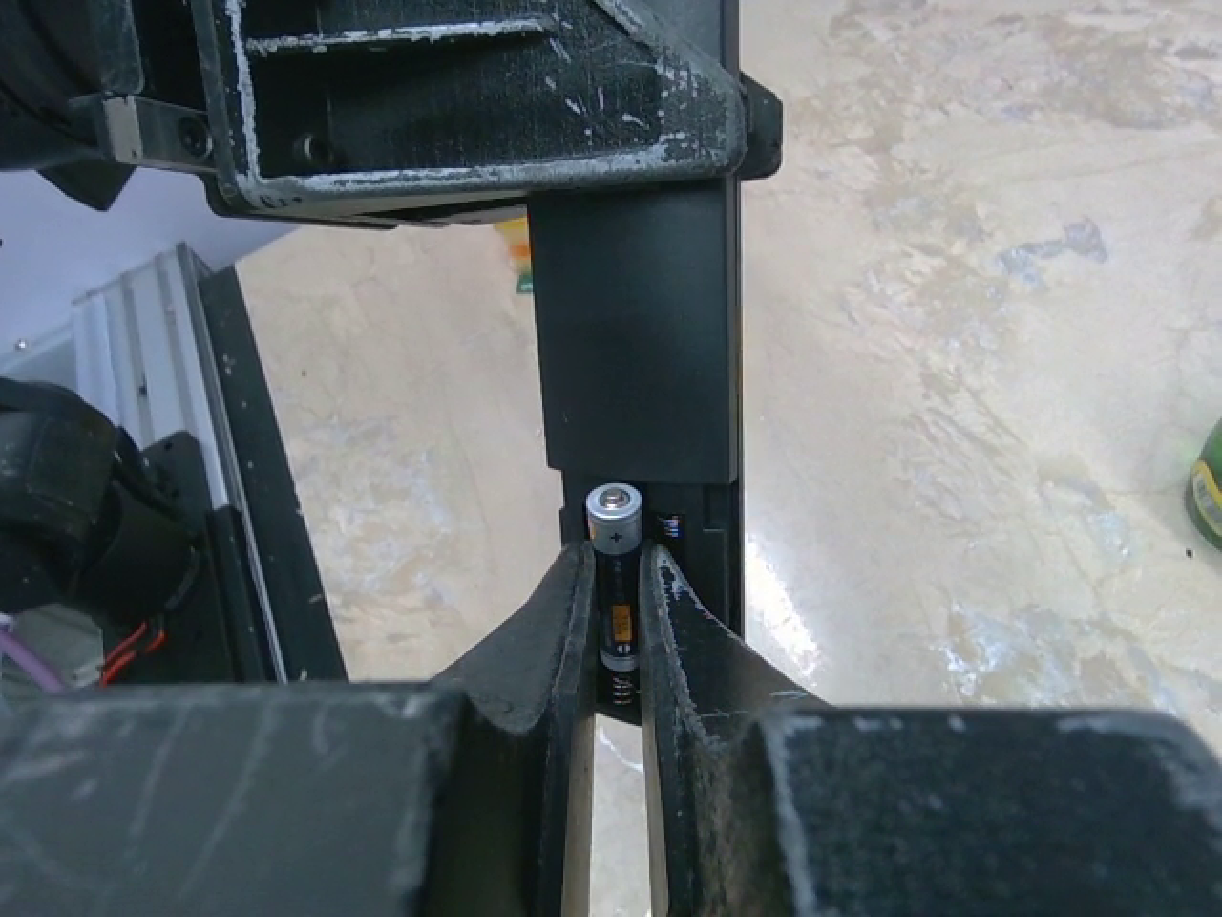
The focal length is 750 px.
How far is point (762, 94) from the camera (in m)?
0.122
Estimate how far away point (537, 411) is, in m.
0.430
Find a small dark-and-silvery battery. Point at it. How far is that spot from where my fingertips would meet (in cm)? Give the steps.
Where the fingertips would meet: pixel (619, 560), depth ≈ 14.9 cm
Small dark-and-silvery battery: pixel (613, 505), depth ≈ 13.4 cm
Forward = object depth − fingertip depth = 13.4 − 14.9 = -1.5 cm
Right of the fingertips ≈ -0.1 cm
Down from the fingertips ≈ -1.2 cm
Straight-line distance = √(forward² + right² + down²) = √((-1.5)² + (-0.1)² + (-1.2)²) = 1.9 cm
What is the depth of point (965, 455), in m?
0.359
